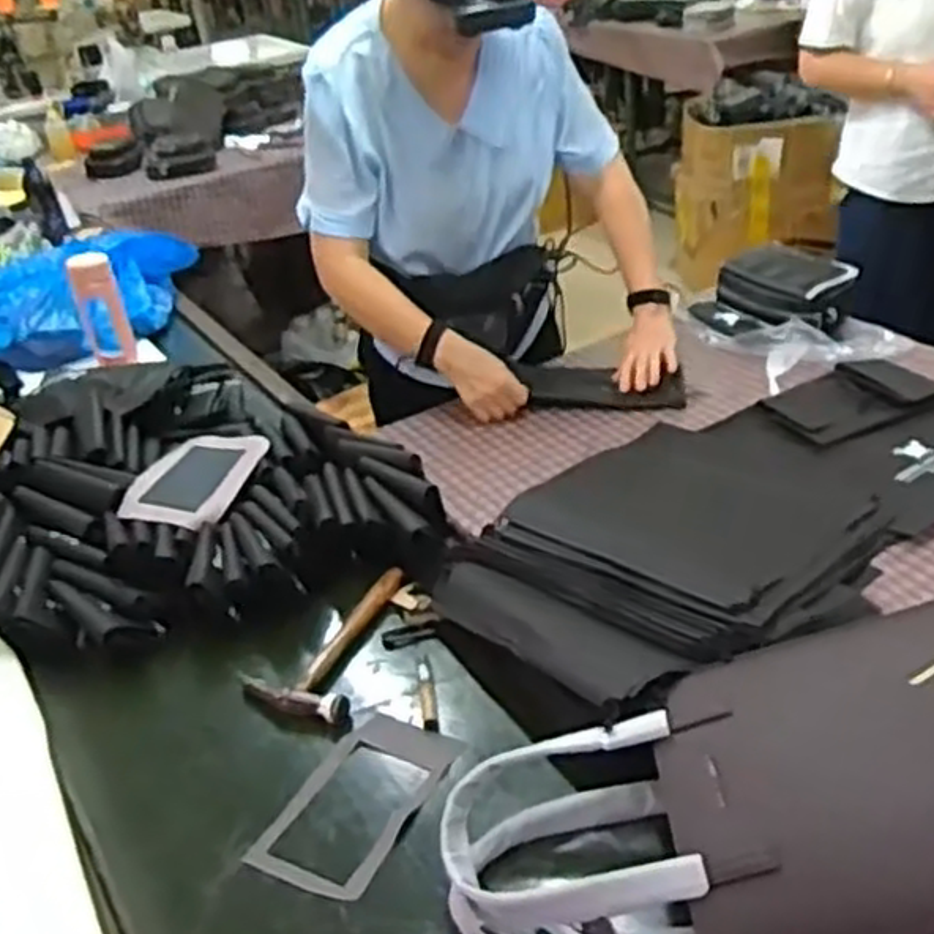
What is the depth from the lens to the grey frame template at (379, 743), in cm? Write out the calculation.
Opposite edges: (412, 724), (295, 889)
True size across the view ≈ 19.4 cm
Size in the image = √((412 − 295)² + (889 − 724)²) = 202 px
Focal length ≈ 1020 px
Distance from the camera = focal length × true size / size in the image = 1020 × 19.4 / 202 = 98.0 cm
